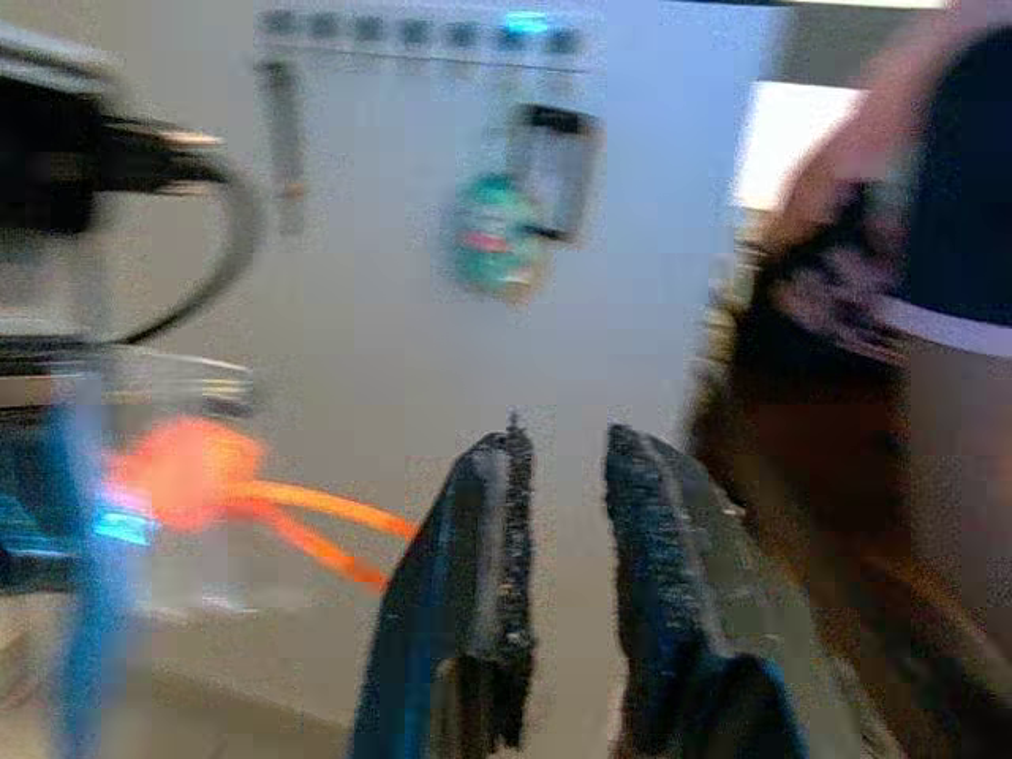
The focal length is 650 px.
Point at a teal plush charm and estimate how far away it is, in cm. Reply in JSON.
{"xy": [497, 245], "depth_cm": 54.8}
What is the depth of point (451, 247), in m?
0.568
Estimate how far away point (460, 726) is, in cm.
6.5
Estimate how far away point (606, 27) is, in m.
0.486
